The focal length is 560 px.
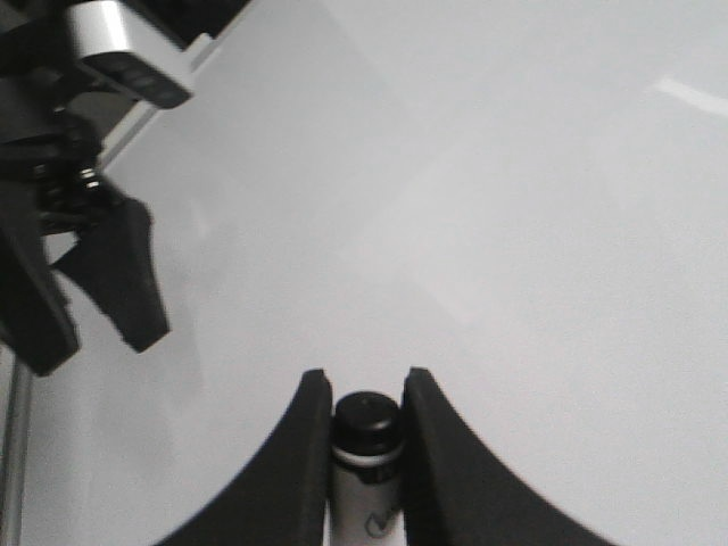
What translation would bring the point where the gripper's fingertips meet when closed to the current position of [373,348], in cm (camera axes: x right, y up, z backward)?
(0.2, -1.6, -18.4)

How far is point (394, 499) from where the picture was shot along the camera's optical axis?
10.7 cm

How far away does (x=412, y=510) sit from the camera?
9.5 cm

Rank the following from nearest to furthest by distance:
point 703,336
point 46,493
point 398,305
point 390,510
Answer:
1. point 390,510
2. point 703,336
3. point 398,305
4. point 46,493

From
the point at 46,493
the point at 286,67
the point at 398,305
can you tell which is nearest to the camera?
the point at 398,305

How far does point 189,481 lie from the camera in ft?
1.081

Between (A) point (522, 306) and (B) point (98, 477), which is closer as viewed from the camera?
(A) point (522, 306)

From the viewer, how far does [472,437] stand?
8.7 cm

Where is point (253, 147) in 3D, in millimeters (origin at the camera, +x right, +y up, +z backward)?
(-104, 102, -501)

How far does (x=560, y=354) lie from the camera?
0.794ft

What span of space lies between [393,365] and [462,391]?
0.141 feet

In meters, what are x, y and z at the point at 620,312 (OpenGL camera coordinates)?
(0.106, -0.021, -0.236)

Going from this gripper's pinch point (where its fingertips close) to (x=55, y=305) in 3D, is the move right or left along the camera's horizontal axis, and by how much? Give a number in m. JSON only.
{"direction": "left", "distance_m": 0.126}

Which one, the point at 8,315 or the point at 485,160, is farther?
the point at 485,160

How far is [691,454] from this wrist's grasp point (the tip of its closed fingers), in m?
0.144

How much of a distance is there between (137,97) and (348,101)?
208mm

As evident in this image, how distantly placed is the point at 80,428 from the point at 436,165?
0.332 meters

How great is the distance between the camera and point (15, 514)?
0.415 metres

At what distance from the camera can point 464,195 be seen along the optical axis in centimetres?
31.9

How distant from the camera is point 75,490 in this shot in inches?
15.35

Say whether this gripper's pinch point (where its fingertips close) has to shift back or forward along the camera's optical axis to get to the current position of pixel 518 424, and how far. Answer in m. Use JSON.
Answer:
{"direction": "forward", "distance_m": 0.118}

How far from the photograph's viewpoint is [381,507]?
10.6 centimetres

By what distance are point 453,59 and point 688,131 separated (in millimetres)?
179

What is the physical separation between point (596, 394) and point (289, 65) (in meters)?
0.434

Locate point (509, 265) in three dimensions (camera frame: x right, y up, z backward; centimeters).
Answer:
(7.0, -0.2, -27.8)

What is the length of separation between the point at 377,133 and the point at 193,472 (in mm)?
251

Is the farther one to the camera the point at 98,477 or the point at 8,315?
the point at 98,477
